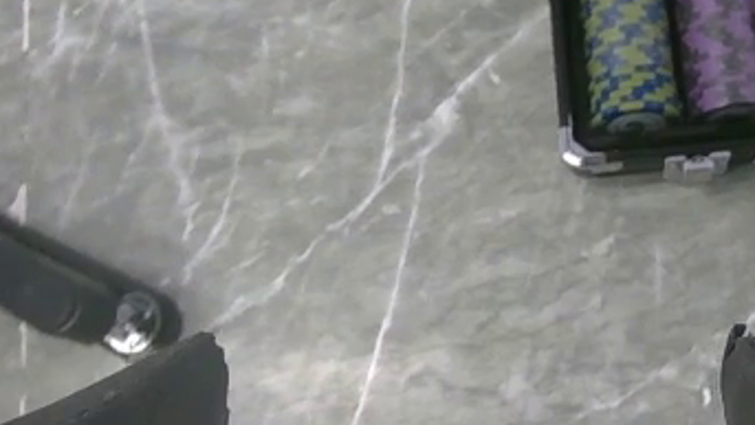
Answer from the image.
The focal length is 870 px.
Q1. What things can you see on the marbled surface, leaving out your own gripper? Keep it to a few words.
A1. A case of poker chips and a dark object with a shiny round end

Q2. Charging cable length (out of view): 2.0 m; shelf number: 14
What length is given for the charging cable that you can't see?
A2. The charging cable is given as 2.0 m long.

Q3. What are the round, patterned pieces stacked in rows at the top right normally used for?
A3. They are normally used for placing bets in games such as poker.

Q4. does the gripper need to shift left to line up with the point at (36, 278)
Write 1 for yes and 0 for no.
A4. 1

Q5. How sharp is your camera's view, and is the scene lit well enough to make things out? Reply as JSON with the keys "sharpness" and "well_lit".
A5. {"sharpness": "slightly soft", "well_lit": true}

